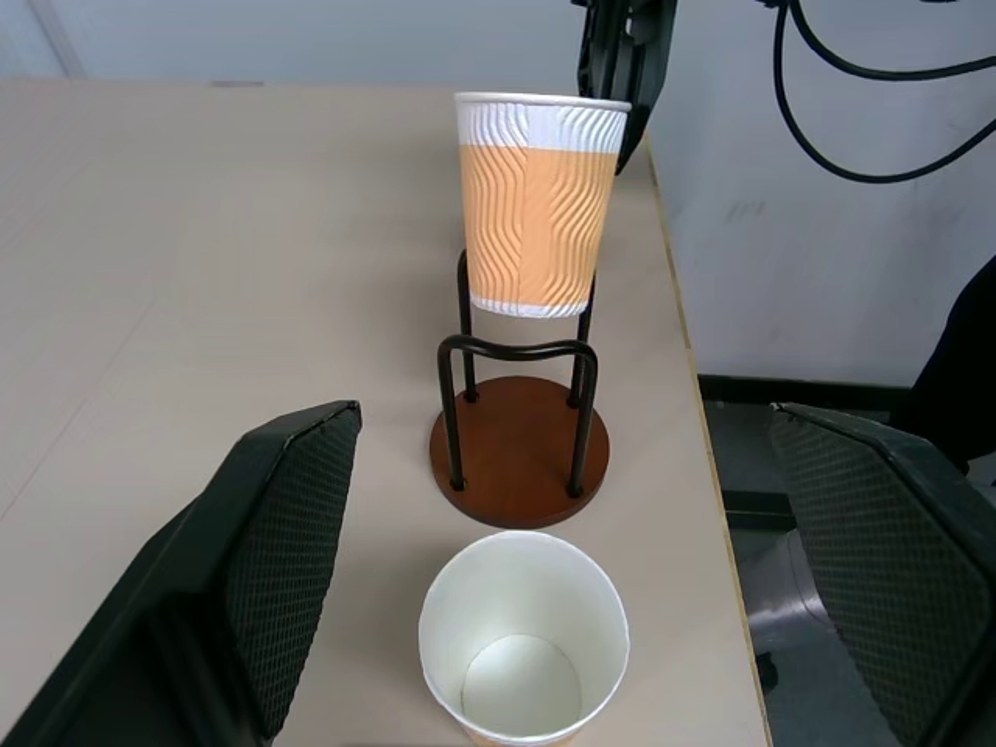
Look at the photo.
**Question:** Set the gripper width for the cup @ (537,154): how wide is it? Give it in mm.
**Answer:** 61 mm

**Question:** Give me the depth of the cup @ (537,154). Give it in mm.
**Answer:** 239 mm

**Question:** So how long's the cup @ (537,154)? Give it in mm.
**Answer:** 92 mm

